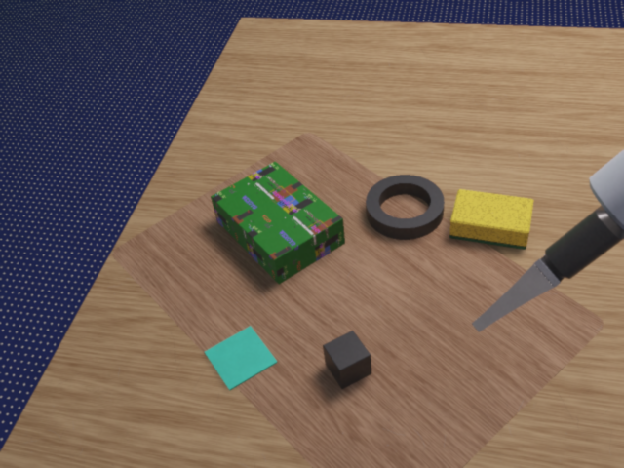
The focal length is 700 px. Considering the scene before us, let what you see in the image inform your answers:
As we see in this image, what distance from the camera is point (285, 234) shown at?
966 mm

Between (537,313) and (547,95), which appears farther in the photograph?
(547,95)

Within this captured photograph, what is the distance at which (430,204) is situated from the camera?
102.1 cm

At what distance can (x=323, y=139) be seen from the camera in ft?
3.89

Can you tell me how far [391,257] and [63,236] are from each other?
132.6 cm

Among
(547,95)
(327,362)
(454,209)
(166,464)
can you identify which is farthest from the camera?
(547,95)

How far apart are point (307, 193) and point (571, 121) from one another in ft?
1.56

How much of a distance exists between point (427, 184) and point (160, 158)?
1362 mm

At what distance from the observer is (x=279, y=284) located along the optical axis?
972 millimetres

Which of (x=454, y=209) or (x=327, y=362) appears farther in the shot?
(x=454, y=209)

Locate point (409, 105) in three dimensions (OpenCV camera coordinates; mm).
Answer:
(172, -225, 1231)

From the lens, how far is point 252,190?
3.395 feet

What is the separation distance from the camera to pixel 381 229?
1.01 m

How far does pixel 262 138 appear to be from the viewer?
1.20 m

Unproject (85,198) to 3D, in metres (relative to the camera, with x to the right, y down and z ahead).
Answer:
(-0.690, -0.108, 2.131)

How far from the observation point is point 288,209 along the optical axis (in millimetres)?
1000

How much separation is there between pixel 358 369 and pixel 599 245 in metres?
0.39

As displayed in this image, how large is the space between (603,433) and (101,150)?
188.2 cm

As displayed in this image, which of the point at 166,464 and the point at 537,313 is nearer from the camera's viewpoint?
the point at 166,464

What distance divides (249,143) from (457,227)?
0.41 metres

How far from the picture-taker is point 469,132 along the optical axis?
1.17 m

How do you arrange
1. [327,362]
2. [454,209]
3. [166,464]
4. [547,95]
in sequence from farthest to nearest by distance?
1. [547,95]
2. [454,209]
3. [327,362]
4. [166,464]

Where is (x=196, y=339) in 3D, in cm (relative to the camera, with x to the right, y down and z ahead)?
(-15.2, 13.9, 92.0)
